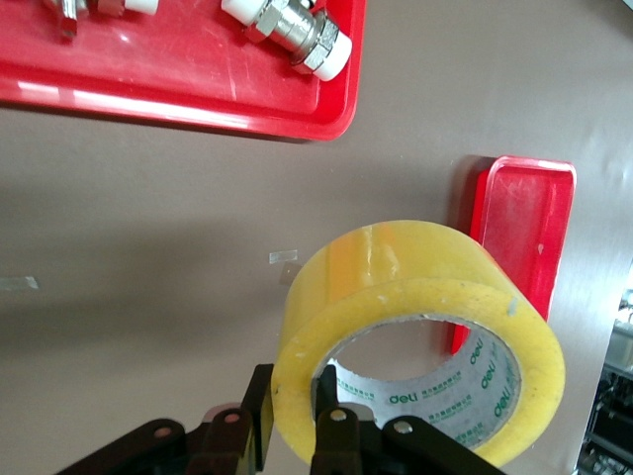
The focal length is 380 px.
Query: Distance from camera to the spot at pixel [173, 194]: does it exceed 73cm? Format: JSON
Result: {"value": false}
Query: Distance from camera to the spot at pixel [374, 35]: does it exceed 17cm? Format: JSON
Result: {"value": true}
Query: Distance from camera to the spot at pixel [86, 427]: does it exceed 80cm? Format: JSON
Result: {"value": false}
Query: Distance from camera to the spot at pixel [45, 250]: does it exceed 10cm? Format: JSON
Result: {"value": true}
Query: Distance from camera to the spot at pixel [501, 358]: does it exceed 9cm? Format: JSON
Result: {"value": true}
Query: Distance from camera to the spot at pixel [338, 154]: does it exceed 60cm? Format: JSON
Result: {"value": false}
